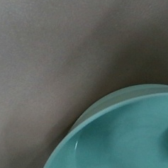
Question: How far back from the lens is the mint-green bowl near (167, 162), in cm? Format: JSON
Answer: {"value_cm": 17.3}

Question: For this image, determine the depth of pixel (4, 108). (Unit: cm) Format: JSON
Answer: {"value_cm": 15.9}

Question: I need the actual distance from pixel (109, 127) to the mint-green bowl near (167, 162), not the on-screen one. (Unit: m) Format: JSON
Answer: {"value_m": 0.046}

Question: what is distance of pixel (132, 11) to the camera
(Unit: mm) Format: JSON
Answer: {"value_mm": 141}

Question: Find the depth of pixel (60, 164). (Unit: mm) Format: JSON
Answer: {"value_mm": 150}

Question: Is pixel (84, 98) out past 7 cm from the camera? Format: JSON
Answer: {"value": true}

